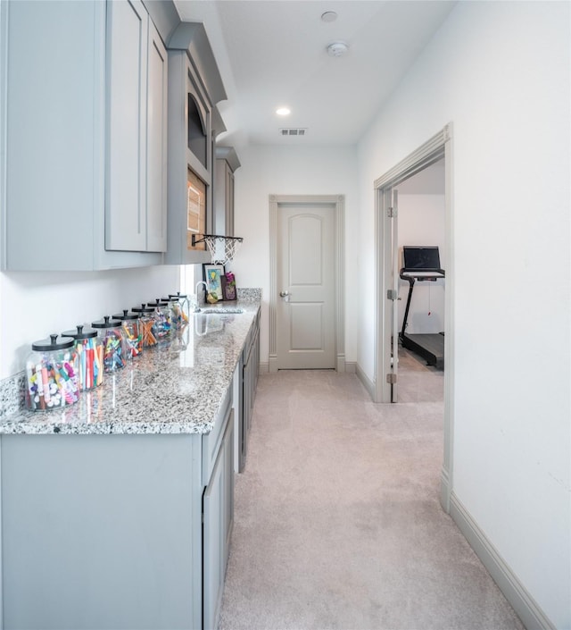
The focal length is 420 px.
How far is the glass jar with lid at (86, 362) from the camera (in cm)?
136.8
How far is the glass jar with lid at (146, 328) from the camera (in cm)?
206.6
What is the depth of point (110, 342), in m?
1.611
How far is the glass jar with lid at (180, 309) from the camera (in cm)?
286.2
